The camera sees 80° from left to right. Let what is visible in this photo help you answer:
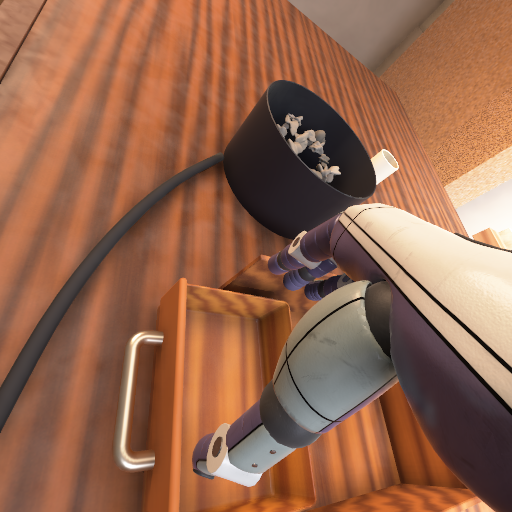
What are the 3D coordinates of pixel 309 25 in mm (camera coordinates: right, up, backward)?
(235, 1015, -1341)

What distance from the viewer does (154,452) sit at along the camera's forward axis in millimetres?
251

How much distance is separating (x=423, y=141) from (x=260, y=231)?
5.033 ft

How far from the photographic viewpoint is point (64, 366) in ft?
0.953

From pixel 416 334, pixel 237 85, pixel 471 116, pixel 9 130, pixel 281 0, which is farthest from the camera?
pixel 471 116

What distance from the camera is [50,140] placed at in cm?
38.9

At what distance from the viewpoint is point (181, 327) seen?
0.271m

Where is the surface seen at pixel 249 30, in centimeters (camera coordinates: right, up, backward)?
(-2.0, 68.6, -92.7)

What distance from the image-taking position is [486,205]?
1.602 m

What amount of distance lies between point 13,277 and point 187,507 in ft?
0.915

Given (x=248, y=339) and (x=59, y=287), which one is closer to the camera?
(x=59, y=287)

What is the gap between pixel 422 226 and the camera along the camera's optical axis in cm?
9.0

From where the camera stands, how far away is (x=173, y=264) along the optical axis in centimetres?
40.8

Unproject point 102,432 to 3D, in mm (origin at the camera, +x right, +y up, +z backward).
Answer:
(-143, -165, -284)

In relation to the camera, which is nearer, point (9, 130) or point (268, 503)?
point (268, 503)

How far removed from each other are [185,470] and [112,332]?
0.158m

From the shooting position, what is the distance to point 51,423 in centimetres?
26.7

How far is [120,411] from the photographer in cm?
25.0

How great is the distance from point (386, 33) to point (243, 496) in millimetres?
2902

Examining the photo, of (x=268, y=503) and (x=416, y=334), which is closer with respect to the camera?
(x=416, y=334)

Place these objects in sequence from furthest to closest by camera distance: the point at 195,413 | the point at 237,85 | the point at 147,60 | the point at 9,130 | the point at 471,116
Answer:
the point at 471,116 > the point at 237,85 > the point at 147,60 > the point at 9,130 > the point at 195,413

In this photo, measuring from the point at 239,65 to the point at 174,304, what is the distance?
0.729m

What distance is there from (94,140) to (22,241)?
18.3cm
